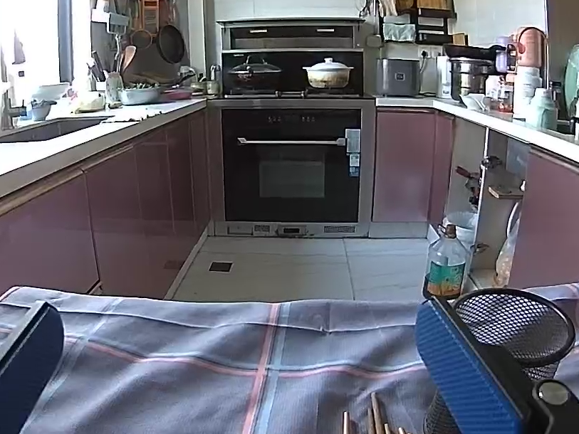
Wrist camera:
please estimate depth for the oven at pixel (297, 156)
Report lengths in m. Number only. 2.317
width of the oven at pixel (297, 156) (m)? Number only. 0.808
